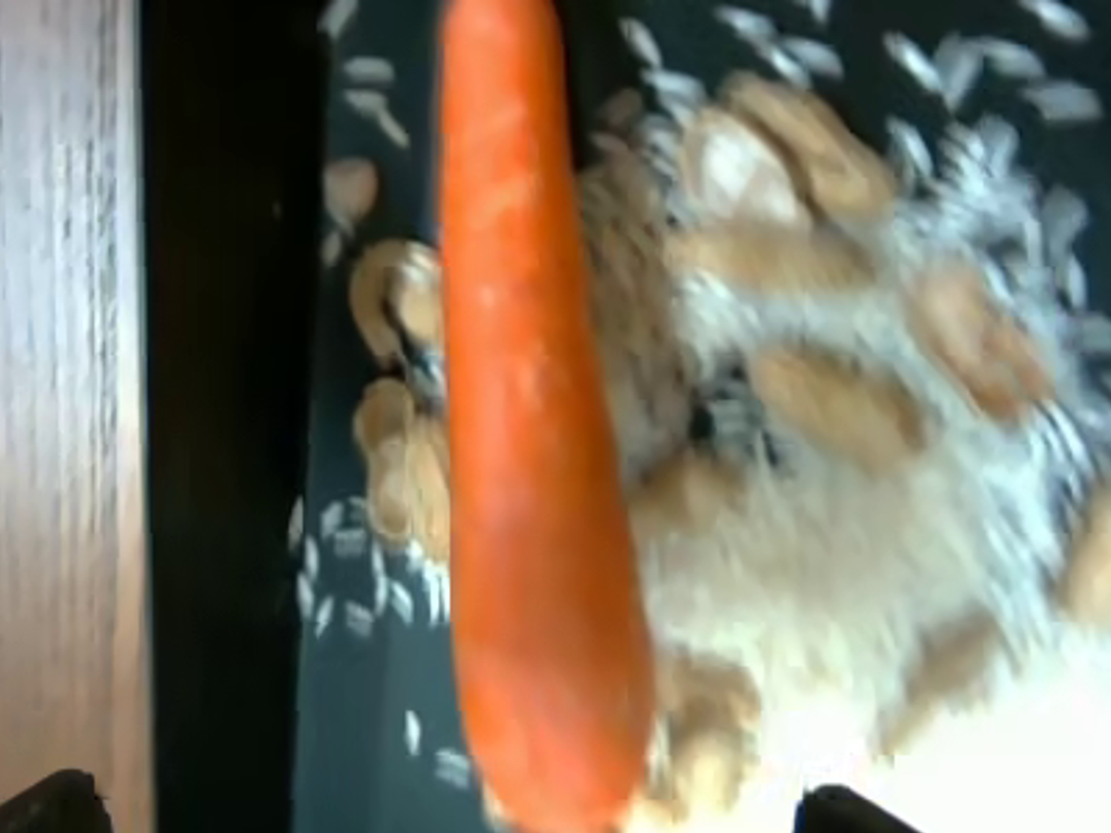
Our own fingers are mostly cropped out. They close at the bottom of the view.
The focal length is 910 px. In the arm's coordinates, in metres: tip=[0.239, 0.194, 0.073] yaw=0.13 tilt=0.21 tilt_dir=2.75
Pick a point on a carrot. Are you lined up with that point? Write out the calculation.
Carrot: at (545, 623)
Going straight down, the gripper lands at: (497, 641)
Error right in the image: about 0.007 m
Error up in the image: about 0.003 m
Image right, in the arm's axes = (cos(yaw), sin(yaw)) = (cos(0.13), sin(0.13)) = (0.992, 0.130)
Image up, in the arm's axes = (-sin(yaw), cos(yaw)) = (-0.130, 0.992)
Move = error right * image right + error up * image up = 0.007 * (0.992, 0.130) + 0.003 * (-0.130, 0.992) = (0.007, 0.004) m
Goal = tip + move = (0.239, 0.194) + (0.007, 0.004) = (0.246, 0.198) m
Length of the move = sqrt(0.007^2 + 0.004^2) = 0.008 m
Lined up (within 0.02 m)? 0.008 < 0.02, so yes
